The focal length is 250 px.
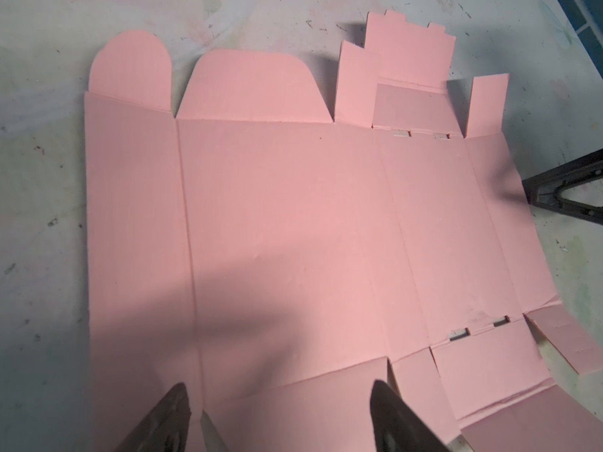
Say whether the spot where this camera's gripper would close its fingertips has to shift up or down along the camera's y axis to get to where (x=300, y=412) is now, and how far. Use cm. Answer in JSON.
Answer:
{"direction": "down", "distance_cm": 2.7}

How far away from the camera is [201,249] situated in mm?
123

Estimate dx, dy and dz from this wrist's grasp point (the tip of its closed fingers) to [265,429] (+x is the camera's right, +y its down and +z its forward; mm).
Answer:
(-7, 29, 20)

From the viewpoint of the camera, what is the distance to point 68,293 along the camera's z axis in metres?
0.098

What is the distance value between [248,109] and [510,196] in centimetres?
23.7

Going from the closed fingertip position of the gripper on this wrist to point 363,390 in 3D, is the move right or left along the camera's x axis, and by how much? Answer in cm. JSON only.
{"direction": "right", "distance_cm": 4.2}

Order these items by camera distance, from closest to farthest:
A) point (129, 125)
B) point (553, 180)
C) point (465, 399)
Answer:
point (129, 125) → point (465, 399) → point (553, 180)

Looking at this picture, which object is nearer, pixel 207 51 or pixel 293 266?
pixel 293 266

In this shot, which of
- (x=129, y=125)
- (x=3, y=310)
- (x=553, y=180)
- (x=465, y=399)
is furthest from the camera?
(x=553, y=180)

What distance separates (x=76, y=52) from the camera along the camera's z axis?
13.1 cm

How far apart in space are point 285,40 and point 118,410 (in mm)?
230

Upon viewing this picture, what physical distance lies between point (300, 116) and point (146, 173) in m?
0.101

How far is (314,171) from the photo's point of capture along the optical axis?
16.6 cm

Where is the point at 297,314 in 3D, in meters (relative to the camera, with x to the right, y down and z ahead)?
(-0.003, 0.045, 0.133)

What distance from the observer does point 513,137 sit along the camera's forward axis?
0.290 metres

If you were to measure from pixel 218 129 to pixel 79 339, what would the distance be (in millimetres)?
118

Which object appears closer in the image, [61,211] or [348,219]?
[61,211]

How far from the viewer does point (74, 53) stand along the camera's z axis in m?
0.130

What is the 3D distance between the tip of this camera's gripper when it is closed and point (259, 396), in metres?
0.031

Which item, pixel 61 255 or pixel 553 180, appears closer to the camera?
pixel 61 255

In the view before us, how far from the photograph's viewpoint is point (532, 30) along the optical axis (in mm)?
390

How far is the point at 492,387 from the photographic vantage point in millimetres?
174

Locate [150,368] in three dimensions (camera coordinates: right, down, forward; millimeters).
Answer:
(-65, 57, 99)

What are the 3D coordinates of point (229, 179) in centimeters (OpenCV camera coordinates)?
(-4.1, -2.3, 14.1)

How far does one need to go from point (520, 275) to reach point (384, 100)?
0.173m

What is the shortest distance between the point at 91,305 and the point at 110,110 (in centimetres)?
9.2

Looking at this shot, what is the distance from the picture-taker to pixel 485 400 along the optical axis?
168mm
